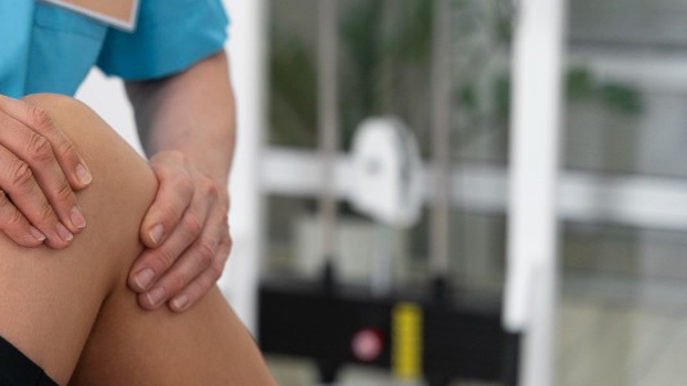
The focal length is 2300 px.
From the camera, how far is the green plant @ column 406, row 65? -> 13.1 feet
